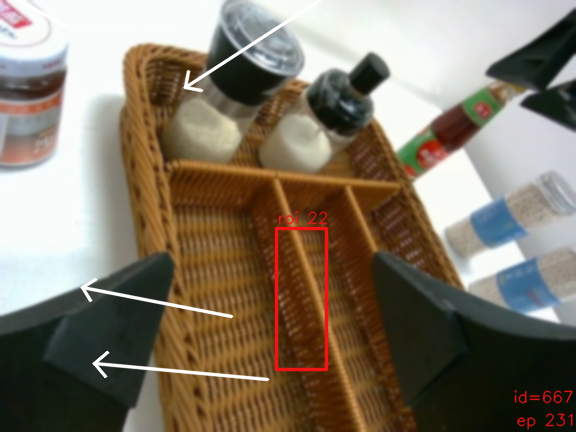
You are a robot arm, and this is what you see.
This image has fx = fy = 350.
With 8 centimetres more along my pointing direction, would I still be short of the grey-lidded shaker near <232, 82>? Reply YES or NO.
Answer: YES
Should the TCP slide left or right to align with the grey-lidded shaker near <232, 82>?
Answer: left
